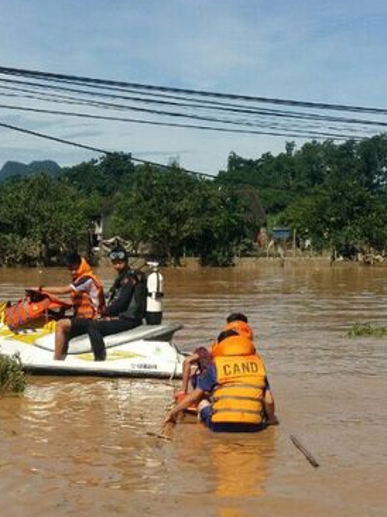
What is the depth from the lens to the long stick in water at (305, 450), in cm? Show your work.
Edge pixels: (289, 435), (318, 468)
True span across the line of sight ≈ 35.8 cm
Apparent span = sqrt((318 - 289)^2 + (468 - 435)^2) = 44 px
Focal length ≈ 850 px
Distance from the camera = focal length * true span / apparent span = 850 * 35.8 / 44 = 691.6 cm
